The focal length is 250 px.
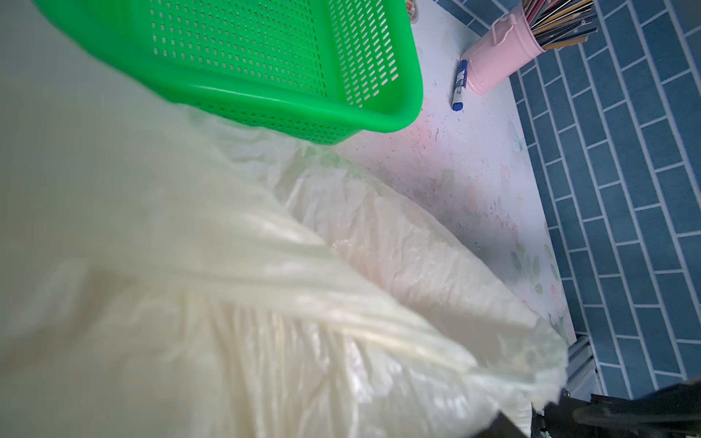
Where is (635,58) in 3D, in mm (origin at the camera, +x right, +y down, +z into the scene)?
(616, -355, 519)

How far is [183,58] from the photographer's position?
0.224m

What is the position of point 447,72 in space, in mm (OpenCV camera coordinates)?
(208, -306, 483)

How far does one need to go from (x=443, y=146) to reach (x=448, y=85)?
5.45 inches

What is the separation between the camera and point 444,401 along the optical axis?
0.089 meters

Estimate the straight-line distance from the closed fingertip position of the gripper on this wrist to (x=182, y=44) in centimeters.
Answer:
29.3

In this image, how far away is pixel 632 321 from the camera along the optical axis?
539 mm

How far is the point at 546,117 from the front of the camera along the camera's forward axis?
64.6 cm

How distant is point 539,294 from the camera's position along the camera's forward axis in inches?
20.22

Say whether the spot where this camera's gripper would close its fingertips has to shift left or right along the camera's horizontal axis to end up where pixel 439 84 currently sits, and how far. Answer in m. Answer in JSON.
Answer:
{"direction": "right", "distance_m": 0.184}

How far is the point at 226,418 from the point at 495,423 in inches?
3.10

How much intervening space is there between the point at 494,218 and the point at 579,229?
0.319 meters

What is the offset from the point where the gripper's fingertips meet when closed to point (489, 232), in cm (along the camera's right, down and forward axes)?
(27.6, -6.1, 36.1)

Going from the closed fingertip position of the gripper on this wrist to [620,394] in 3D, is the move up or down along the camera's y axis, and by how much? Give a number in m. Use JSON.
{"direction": "down", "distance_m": 0.279}

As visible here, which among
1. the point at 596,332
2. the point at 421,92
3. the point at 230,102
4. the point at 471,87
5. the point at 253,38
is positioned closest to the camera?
the point at 230,102

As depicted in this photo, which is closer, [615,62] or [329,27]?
[329,27]

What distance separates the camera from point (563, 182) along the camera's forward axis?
62.6 centimetres

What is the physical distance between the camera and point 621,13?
532mm

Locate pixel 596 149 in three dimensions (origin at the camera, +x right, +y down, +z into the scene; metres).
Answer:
(0.596, -0.196, 0.574)

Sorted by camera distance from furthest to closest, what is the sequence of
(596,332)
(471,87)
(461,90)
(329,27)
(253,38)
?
(596,332)
(471,87)
(461,90)
(329,27)
(253,38)

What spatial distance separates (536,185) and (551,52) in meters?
0.326

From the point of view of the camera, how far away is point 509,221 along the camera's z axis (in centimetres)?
50.5

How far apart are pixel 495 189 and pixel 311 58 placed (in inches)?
16.51

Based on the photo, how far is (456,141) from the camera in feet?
1.484

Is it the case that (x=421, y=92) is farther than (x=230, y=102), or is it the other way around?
(x=421, y=92)

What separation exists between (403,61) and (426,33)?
32.2 cm

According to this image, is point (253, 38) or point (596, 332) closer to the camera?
point (253, 38)
